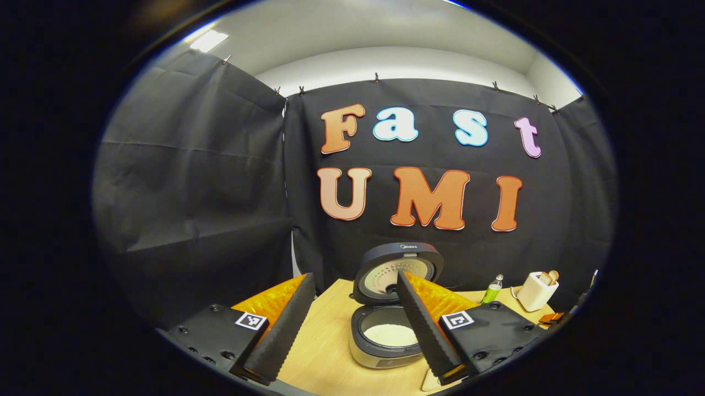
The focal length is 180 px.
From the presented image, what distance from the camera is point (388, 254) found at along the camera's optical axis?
0.356 m

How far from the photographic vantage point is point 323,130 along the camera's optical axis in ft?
3.257

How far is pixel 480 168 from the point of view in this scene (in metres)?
0.684

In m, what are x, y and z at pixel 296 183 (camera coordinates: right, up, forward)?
(-0.366, 0.129, 1.095)

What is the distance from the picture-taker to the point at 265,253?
2.955 feet

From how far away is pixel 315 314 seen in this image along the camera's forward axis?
0.568 meters

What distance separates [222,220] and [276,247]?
43.0cm

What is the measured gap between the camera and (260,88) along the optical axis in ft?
2.582

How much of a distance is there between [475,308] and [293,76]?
1629 mm

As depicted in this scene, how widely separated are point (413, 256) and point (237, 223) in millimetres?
799

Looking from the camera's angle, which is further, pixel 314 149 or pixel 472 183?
pixel 314 149

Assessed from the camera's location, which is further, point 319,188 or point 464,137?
point 319,188

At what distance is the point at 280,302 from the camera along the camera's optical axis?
0.301 feet

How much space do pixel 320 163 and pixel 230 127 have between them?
58.9 cm

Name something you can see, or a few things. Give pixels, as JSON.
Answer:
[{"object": "toaster", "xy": [537, 291]}, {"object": "rice cooker", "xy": [386, 352]}]

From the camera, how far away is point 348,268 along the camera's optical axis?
1.024 meters

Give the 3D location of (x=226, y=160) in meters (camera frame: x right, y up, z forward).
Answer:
(-0.609, 0.220, 0.672)

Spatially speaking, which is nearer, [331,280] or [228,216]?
[228,216]
